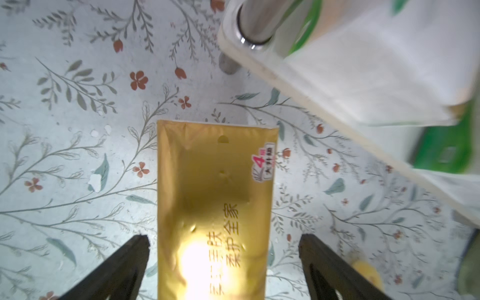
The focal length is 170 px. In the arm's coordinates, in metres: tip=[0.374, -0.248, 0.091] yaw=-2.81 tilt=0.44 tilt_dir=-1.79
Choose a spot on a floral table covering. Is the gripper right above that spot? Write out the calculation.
Floral table covering: pixel (107, 66)
Spot straight below the gripper: (209, 192)
Error right in the picture ≈ -0.085 m
Error up in the picture ≈ 0.112 m
Picture right, in the arm's axes = (cos(yaw), sin(yaw)) = (cos(-2.81), sin(-2.81)) = (-0.946, -0.326)
Picture up, in the arm's axes = (-sin(yaw), cos(yaw)) = (0.326, -0.946)
Move = error right × picture right + error up × picture up = -0.085 × (-0.946, -0.326) + 0.112 × (0.326, -0.946) = (0.117, -0.078) m
New position = tip + move = (0.374, -0.248) + (0.117, -0.078) = (0.491, -0.326) m
Length of the move = √(0.117² + (-0.078)²) = 0.141 m
Lined up (within 0.02 m)? 0.141 ≥ 0.02, so no
